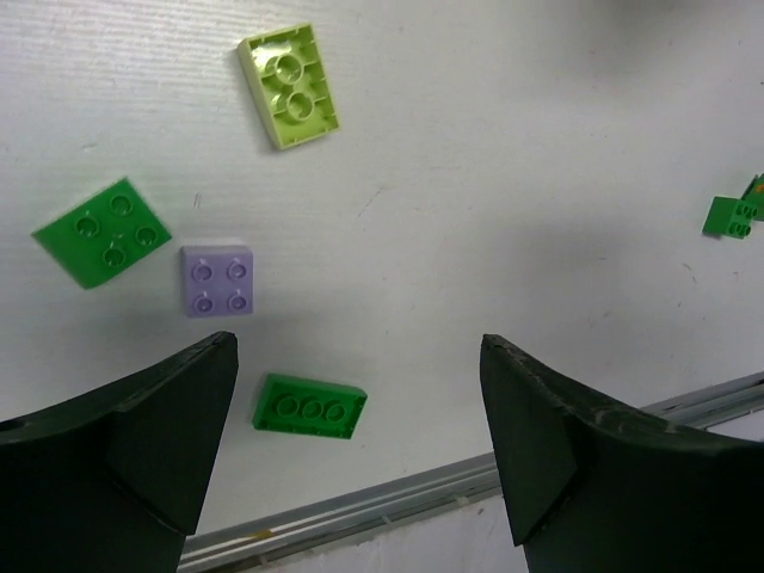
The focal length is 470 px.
object width the purple brick at (x=216, y=271): 3.2 centimeters
the purple brick at (x=216, y=271) vs the dark green brick at (x=295, y=405) closest: the purple brick
true distance the dark green brick at (x=295, y=405) to the purple brick at (x=216, y=271): 9.6 centimeters
